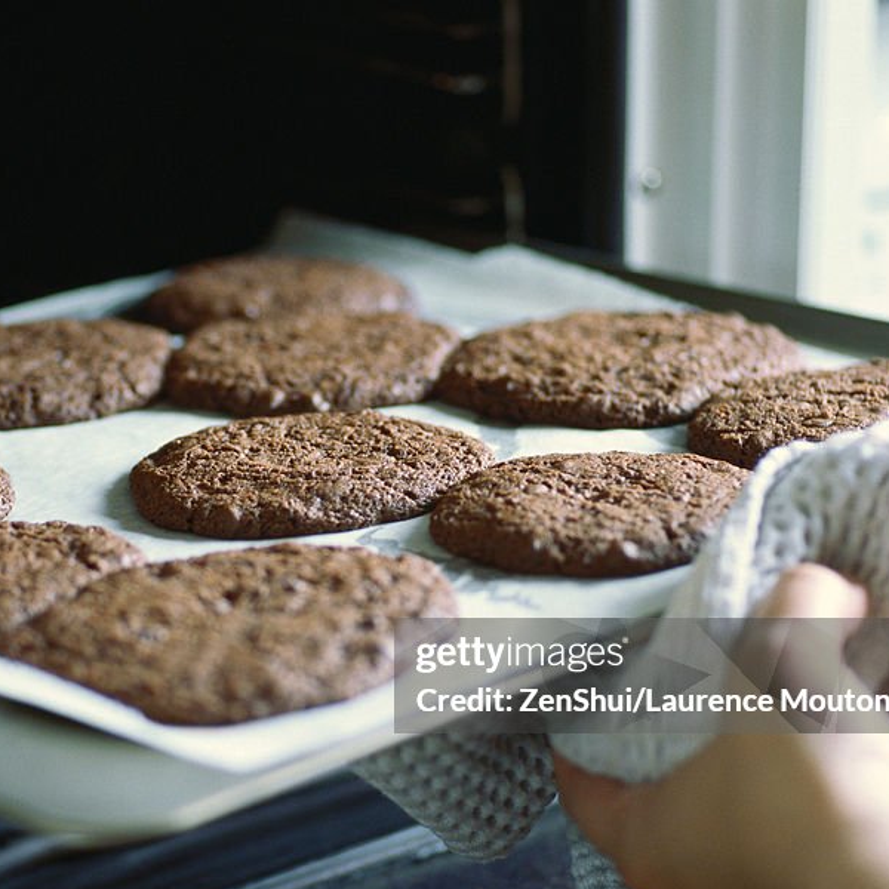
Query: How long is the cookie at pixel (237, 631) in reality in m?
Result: Roughly 0.092 m at its longest.
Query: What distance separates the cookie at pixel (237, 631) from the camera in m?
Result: Estimated at 0.496 m.
